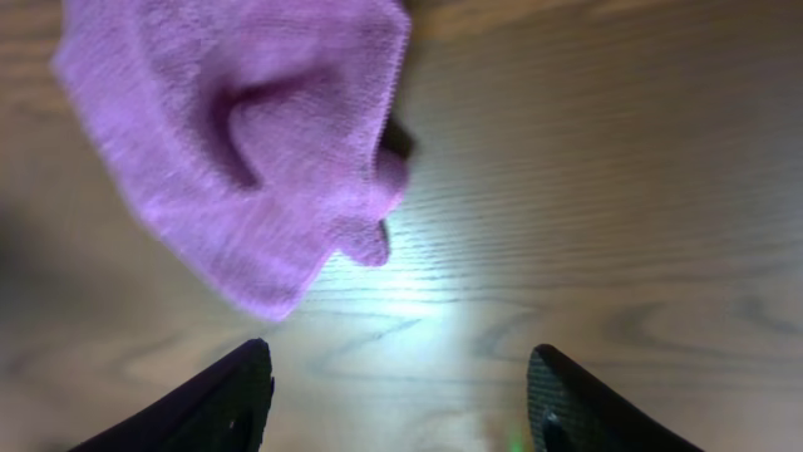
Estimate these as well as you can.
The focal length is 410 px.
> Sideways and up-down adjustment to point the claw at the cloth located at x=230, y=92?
left: 3.8 inches; up: 1.7 inches
